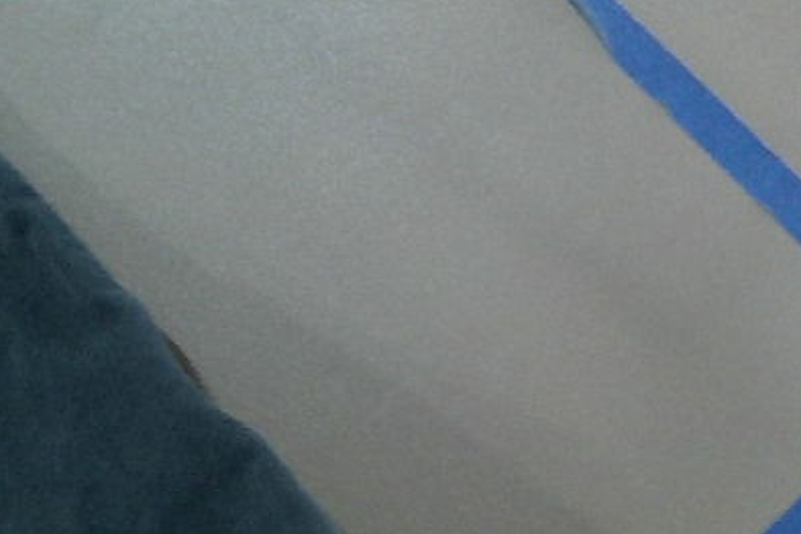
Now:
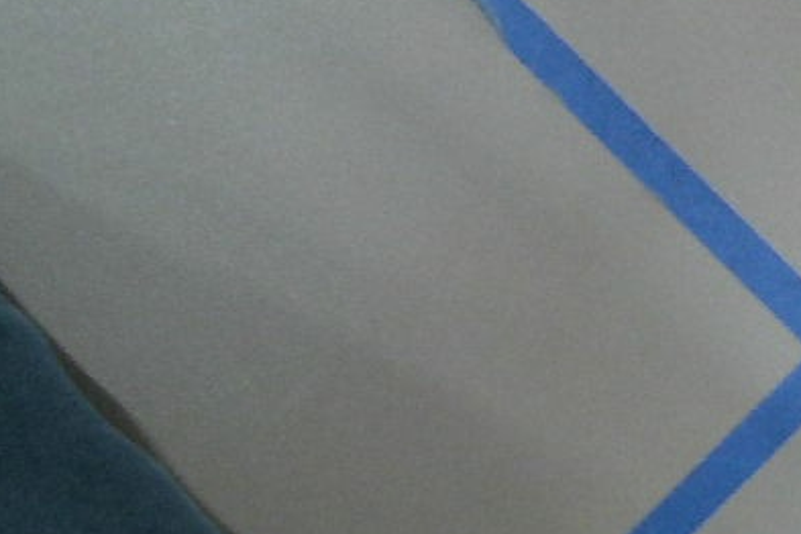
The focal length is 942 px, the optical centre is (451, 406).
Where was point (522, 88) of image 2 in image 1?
[629, 101]
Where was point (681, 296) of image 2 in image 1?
[792, 312]
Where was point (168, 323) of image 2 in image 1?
[263, 328]
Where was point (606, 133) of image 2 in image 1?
[715, 146]
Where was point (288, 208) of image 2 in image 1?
[388, 217]
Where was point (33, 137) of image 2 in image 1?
[141, 144]
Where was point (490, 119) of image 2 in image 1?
[595, 131]
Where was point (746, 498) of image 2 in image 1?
out of view
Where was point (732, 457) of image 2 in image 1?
out of view
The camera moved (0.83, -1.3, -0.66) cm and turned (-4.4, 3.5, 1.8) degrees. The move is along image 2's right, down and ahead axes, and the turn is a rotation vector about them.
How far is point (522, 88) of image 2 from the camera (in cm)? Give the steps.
Match in image 1: (629, 101)
Lens distortion: small
Without the rotation = (629, 101) rotated by (4.4, -3.5, -1.8) degrees = (563, 17)
Parallax in y = 17 - 88 = -71 px
Pixels from centre = 17 - 406 = -389 px
Depth = (focal length * move down - pixels from centre * move ahead) / parallax = (942 * (-1.3) - (-389) * (-0.66)) / (-71) = (-1224.6 - 256.74) / (-71) = -1481.34 / (-71) = 20.9 cm
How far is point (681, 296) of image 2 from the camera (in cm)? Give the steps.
Match in image 1: (792, 312)
Lens distortion: small
Without the rotation = (792, 312) rotated by (4.4, -3.5, -1.8) degrees = (727, 231)
Parallax in y = 231 - 296 = -65 px
Pixels from centre = 231 - 406 = -175 px
Depth = (focal length * move down - pixels from centre * move ahead) / parallax = (942 * (-1.3) - (-175) * (-0.66)) / (-65) = (-1224.6 - 115.5) / (-65) = -1340.1 / (-65) = 20.6 cm
